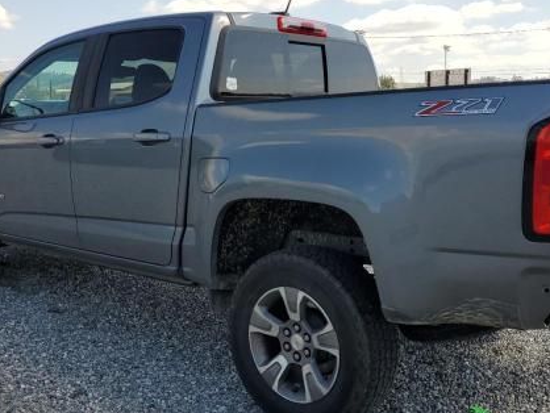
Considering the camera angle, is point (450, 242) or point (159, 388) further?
point (159, 388)

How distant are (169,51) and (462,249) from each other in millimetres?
2063

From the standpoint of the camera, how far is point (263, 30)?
12.6 feet

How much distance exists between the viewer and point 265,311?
3132 mm

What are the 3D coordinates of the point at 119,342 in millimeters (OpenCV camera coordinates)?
(-974, 851, 4160)

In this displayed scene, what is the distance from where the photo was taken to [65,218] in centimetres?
424

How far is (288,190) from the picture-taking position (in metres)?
2.93

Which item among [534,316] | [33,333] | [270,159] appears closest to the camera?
[534,316]

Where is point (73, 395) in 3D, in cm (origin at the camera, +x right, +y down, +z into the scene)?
(-103, 96, 341)

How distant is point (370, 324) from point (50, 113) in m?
2.67

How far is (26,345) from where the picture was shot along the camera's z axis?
4.09 m

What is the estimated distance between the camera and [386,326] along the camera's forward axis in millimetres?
2876

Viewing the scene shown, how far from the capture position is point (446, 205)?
2463 millimetres

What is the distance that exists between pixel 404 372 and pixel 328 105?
1661mm

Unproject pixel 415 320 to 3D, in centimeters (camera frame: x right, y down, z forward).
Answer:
(56, 46, 264)

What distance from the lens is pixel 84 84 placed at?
163 inches

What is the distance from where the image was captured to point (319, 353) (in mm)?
3032

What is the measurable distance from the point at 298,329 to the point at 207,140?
41.1 inches

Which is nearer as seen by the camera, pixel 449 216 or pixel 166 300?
pixel 449 216

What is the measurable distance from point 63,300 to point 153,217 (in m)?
1.81

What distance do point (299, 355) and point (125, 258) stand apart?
4.29ft

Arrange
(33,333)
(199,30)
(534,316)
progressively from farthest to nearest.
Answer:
1. (33,333)
2. (199,30)
3. (534,316)

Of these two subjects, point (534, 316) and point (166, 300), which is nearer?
point (534, 316)
